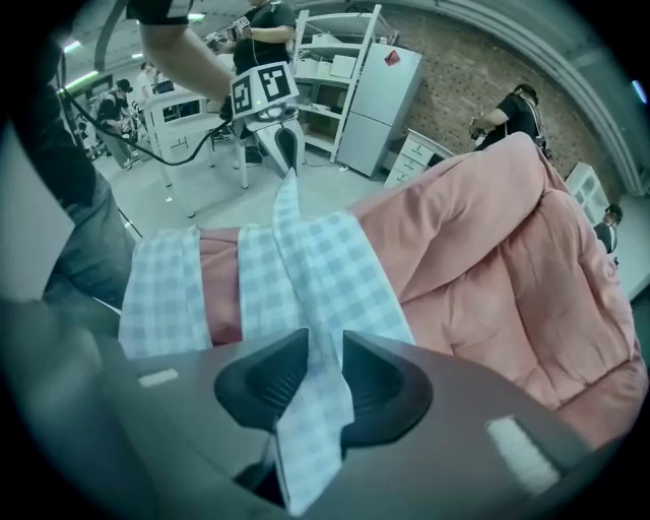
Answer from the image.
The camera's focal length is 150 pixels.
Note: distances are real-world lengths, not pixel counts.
Query: Checking: how far is the spot at pixel <193, 176> from the spot at pixel <207, 187>?
Result: About 0.358 meters
Query: Checking: how far is the spot at pixel <304, 211> from the spot at pixel <380, 179>?
Result: About 1.345 meters
Query: Checking: how far is the spot at pixel <234, 176> from the spot at pixel <445, 155>?
Result: About 2.117 meters
Query: Can you tell how much farther the camera is from the spot at pixel <193, 176> than from the spot at pixel <423, 182>?
Result: About 0.969 meters
Query: Camera-to-spot at pixel <445, 155> range?
Result: About 1.156 meters
Query: Which is the more distant of the spot at pixel <207, 187> and the spot at pixel <380, 179>?
Result: The spot at pixel <380, 179>
Query: How far is the spot at pixel <234, 176> from where the picture was taken?
Result: About 1.248 meters
Query: So how far away from us is the spot at pixel <304, 211> in this picture?
Result: About 1.163 meters
